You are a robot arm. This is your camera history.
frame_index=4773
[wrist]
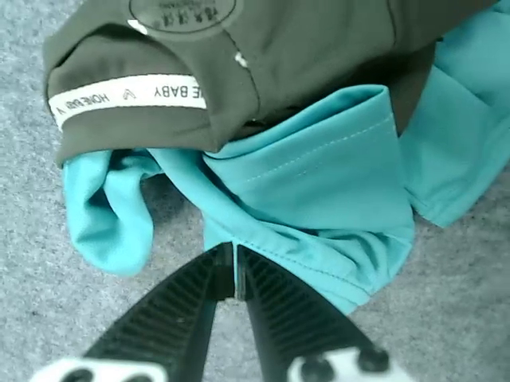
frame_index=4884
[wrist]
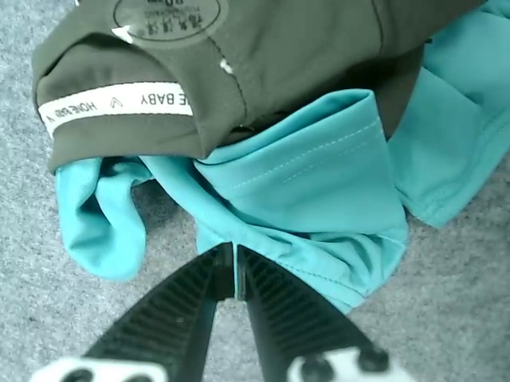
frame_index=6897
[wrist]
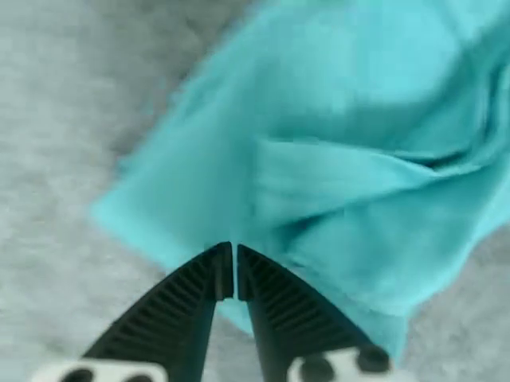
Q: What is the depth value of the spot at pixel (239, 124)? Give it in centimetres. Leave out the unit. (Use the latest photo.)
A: 14.0
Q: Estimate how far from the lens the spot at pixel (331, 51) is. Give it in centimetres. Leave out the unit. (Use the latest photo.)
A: 13.4
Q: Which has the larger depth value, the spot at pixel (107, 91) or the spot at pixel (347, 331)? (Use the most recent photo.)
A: spot at pixel (107, 91)
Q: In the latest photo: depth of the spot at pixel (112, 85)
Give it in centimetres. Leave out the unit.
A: 14.5
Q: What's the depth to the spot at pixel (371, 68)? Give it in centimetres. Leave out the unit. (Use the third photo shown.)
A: 13.2
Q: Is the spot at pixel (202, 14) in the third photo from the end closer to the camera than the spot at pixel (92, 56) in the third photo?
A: Yes.
